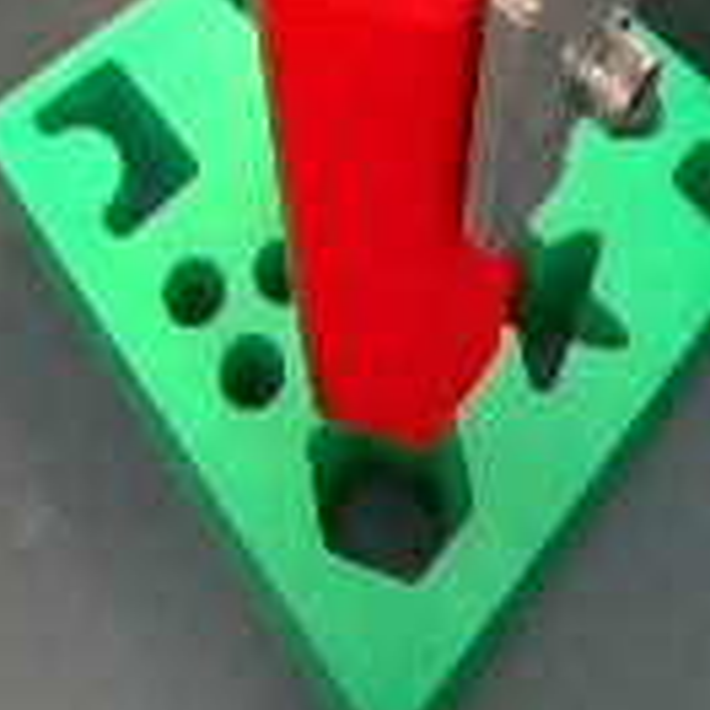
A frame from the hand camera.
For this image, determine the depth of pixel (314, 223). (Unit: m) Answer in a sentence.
Along the camera's viewing axis, pixel (314, 223) is 0.147 m out.
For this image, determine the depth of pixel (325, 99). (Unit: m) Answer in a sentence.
Along the camera's viewing axis, pixel (325, 99) is 0.126 m out.
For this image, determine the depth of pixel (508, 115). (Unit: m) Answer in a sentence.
Along the camera's viewing axis, pixel (508, 115) is 0.115 m out.
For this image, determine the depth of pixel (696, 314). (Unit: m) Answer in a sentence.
Along the camera's viewing axis, pixel (696, 314) is 0.292 m out.
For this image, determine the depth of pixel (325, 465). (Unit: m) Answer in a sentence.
Along the camera's viewing axis, pixel (325, 465) is 0.293 m out.
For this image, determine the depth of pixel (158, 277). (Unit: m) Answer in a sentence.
Along the camera's viewing axis, pixel (158, 277) is 0.292 m out.
